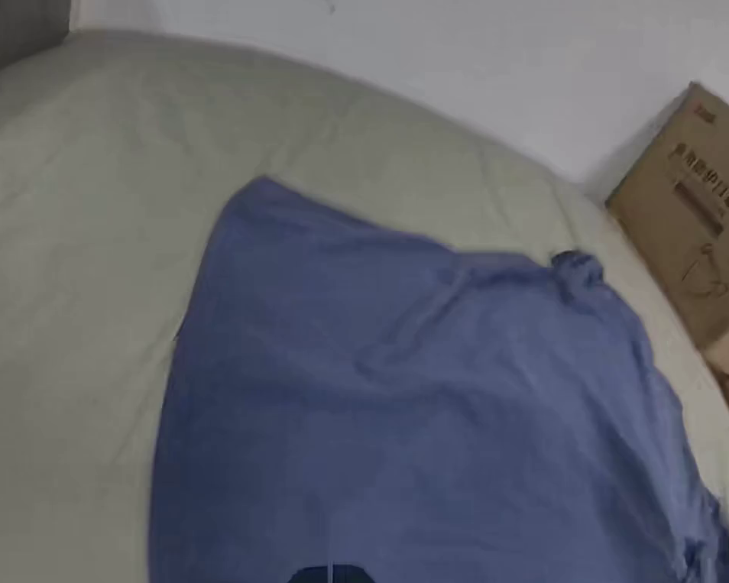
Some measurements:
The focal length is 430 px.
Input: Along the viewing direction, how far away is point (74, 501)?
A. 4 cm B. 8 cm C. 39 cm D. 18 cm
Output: D
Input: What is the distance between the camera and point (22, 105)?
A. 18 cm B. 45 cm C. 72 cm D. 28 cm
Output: B
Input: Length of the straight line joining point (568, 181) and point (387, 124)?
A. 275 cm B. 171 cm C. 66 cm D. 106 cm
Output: C
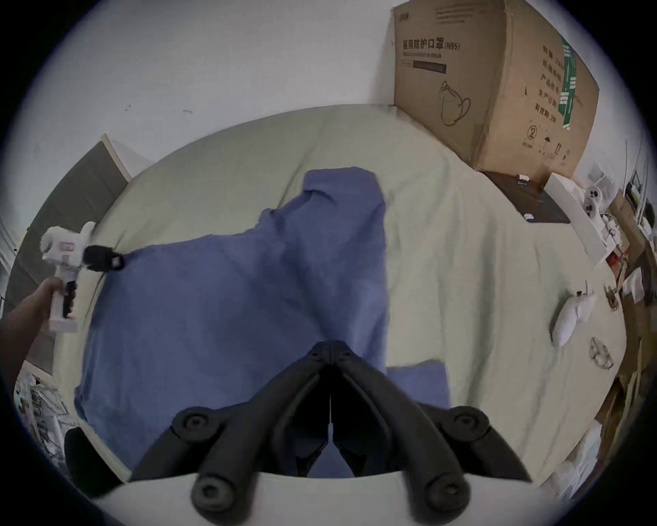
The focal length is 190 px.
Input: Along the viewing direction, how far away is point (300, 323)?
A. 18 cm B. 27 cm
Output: A
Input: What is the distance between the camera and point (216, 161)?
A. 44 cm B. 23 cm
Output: A
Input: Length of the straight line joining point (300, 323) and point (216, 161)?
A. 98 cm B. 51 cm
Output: B
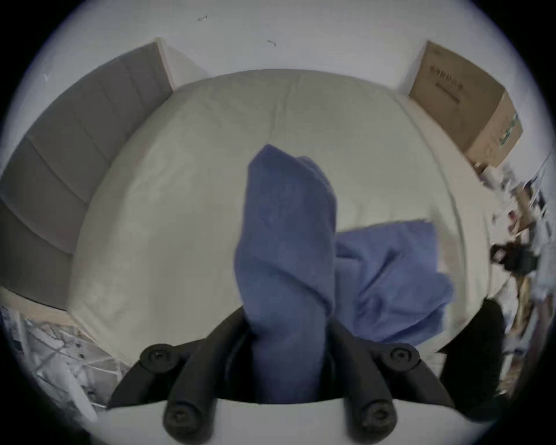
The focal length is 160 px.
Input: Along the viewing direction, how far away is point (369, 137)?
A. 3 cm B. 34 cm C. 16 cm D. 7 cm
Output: B
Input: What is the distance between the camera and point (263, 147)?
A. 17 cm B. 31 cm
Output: B
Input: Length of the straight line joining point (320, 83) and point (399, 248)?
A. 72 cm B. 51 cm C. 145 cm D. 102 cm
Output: A
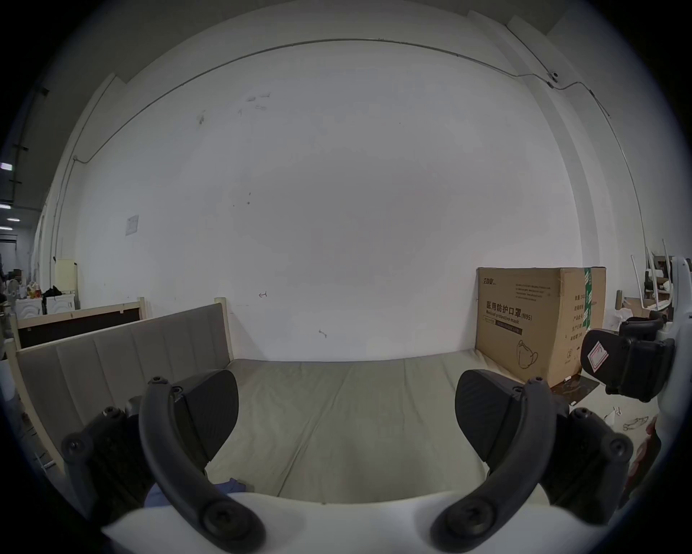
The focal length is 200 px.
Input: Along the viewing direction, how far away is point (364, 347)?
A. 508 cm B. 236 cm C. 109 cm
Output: C
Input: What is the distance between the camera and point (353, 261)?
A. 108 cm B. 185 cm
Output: A
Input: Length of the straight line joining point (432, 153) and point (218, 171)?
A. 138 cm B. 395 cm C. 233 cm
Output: A
